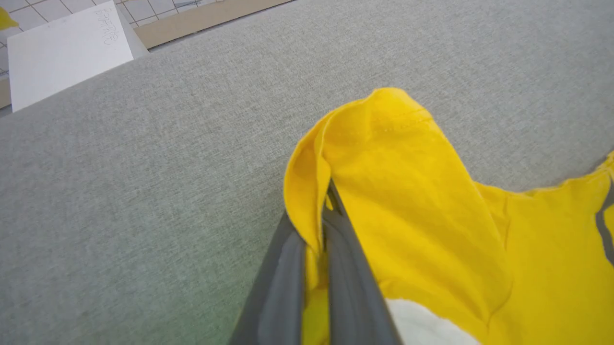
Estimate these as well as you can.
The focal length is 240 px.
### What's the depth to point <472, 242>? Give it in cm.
Around 10.0 cm

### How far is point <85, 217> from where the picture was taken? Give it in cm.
Around 10.6 cm

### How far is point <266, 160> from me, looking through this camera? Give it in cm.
Around 12.0 cm

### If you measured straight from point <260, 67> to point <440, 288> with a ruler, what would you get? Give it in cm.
Around 15.1 cm

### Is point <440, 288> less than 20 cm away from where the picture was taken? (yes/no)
Yes

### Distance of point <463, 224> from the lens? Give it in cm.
Around 10.2 cm

